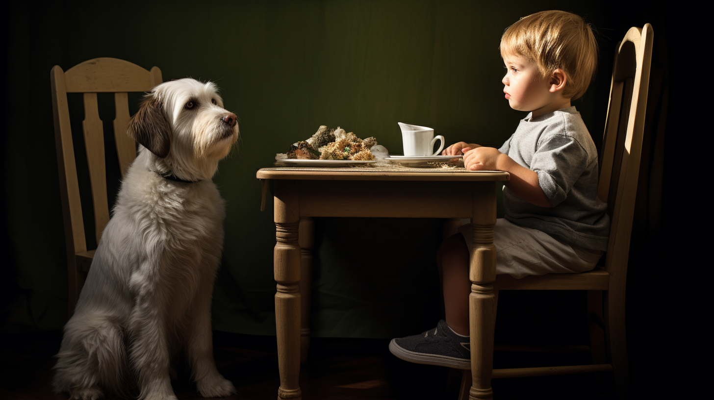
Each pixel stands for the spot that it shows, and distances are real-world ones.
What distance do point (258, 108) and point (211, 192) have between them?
2.10 feet

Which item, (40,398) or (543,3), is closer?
(40,398)

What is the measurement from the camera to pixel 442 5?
186 cm

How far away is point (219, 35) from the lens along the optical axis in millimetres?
1935

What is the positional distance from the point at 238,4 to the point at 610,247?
1.64 m

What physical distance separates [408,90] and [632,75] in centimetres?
81

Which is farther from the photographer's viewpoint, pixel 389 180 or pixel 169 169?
pixel 169 169

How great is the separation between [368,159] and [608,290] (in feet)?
2.54

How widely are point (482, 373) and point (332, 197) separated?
581mm

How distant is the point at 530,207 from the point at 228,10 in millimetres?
1428

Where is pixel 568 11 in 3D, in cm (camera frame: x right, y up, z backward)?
(81, 72, -178)

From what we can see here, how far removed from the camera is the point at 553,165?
4.00ft

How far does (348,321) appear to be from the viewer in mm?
1994

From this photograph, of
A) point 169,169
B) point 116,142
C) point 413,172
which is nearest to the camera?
point 413,172

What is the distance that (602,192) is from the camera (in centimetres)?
149

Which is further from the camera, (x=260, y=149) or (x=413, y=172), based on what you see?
(x=260, y=149)

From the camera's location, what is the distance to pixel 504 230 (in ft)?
4.30

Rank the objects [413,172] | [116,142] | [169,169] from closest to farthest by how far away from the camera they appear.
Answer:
[413,172] → [169,169] → [116,142]

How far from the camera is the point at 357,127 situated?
1.95 metres

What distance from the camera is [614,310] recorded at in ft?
4.21

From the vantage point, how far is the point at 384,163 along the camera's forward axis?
1430 mm

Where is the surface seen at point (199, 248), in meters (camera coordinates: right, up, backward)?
(-0.46, -0.14, -1.37)

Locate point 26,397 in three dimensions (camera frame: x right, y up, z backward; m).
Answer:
(-1.05, -0.62, -1.47)
